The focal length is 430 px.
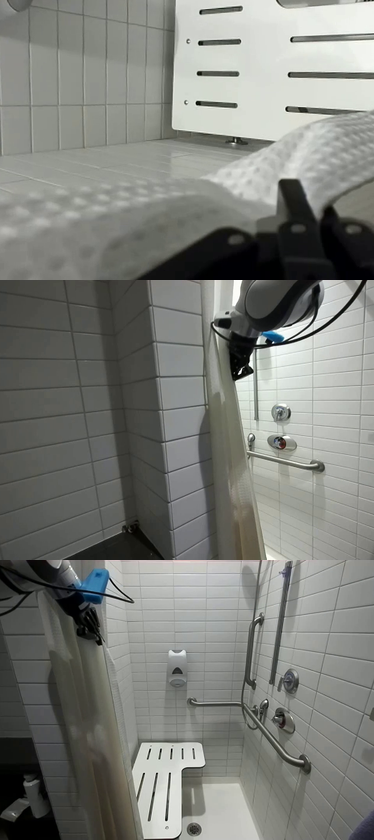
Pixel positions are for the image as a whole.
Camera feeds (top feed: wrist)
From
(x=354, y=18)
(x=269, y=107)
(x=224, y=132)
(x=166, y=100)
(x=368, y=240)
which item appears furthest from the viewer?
(x=166, y=100)

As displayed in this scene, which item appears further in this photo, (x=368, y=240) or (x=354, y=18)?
(x=354, y=18)

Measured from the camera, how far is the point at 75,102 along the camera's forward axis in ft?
3.837

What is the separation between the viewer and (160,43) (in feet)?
4.545

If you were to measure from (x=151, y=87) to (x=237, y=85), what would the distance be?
0.286 m

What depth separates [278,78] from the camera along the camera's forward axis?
1.165m

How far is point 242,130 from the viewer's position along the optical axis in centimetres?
125.4

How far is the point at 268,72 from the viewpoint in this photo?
46.70 inches

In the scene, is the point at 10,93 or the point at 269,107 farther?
the point at 269,107

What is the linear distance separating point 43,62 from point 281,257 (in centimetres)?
107.3

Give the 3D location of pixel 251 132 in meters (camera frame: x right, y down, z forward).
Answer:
(0.185, -0.023, 1.236)

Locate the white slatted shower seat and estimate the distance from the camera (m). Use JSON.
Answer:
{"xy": [258, 58], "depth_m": 1.203}

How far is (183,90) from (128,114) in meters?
0.198

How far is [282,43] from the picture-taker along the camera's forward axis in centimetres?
114.9

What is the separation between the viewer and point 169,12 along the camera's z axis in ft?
4.581

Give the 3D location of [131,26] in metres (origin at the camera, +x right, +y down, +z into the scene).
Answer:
(-0.158, -0.327, 1.286)

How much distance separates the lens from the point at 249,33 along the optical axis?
121.6cm

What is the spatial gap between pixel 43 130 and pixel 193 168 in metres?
0.399
